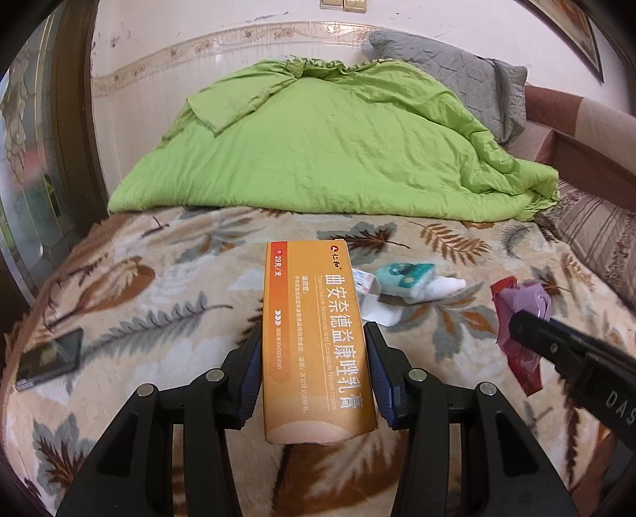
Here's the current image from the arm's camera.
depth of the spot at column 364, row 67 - 60.2 cm
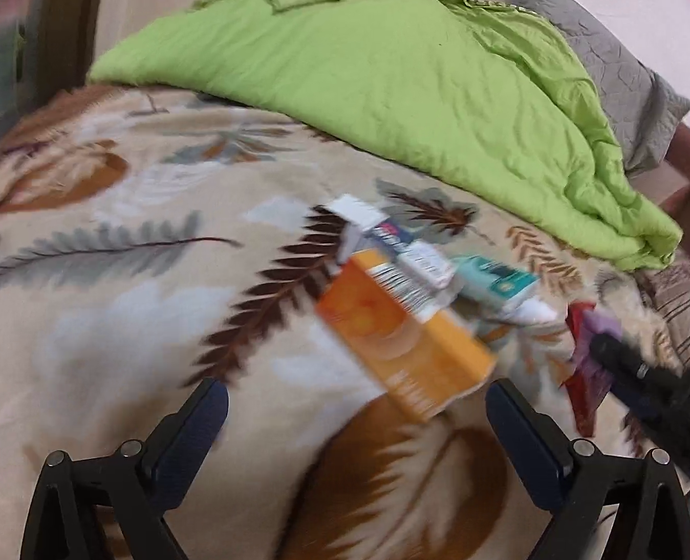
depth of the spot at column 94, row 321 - 14.0 cm
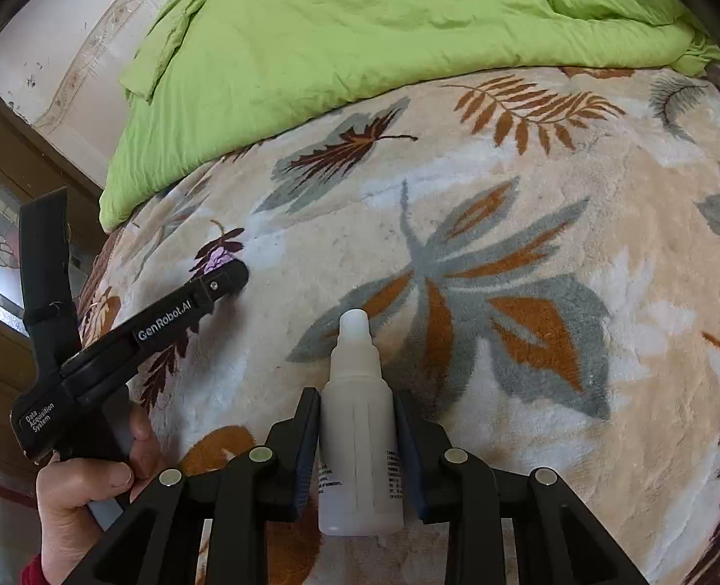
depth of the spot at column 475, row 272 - 13.8 cm
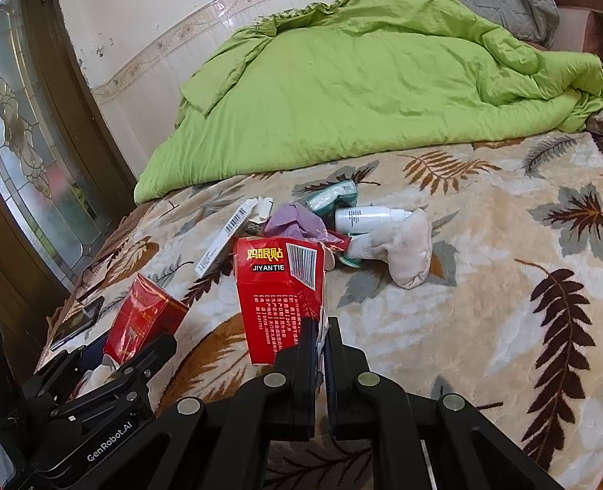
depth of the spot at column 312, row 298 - 14.2 cm
